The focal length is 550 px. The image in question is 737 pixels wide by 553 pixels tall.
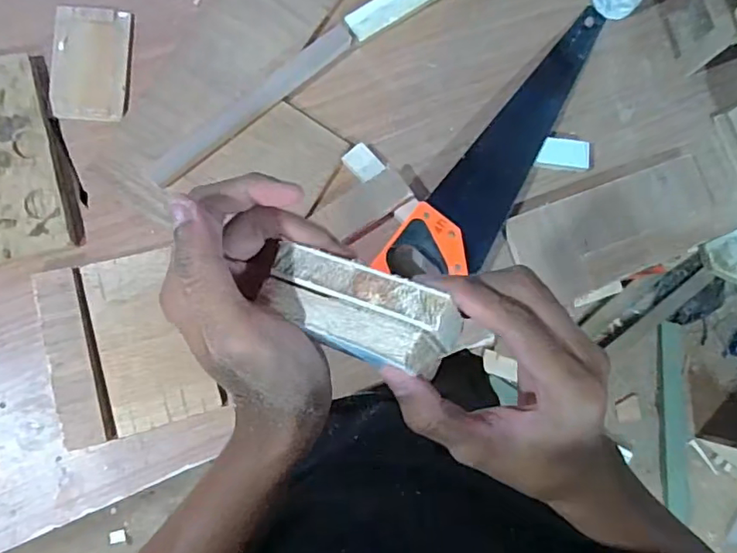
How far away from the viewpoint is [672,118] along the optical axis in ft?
2.427

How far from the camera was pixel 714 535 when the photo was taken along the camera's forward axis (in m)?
1.369

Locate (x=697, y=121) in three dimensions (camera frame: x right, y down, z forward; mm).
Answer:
(465, -218, 744)

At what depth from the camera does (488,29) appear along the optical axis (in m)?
0.747

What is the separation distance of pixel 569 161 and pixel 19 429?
740mm

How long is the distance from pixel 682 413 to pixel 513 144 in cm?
111.9

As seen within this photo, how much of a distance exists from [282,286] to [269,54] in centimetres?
55.3

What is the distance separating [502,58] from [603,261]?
30.6 centimetres

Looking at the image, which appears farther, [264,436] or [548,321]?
[264,436]

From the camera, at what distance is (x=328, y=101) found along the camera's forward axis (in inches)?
28.33

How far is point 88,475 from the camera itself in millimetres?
640

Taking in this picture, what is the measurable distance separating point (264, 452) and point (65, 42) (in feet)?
2.155

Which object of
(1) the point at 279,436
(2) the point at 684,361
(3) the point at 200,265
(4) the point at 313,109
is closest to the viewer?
(3) the point at 200,265

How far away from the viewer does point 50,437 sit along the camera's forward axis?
0.642 meters

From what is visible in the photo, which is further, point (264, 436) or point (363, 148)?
point (363, 148)

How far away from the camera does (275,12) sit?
731 mm

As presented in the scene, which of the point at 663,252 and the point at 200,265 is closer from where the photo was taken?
the point at 200,265

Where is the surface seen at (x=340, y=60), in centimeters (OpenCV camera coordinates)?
(-3.2, -27.7, 72.3)

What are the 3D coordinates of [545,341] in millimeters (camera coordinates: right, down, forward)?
(75, 27, 224)

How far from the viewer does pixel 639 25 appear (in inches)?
29.60

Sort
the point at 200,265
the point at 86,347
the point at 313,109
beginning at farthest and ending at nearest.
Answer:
the point at 313,109 > the point at 86,347 > the point at 200,265

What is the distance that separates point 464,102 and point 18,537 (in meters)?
0.741

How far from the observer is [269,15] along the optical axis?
73.0 cm
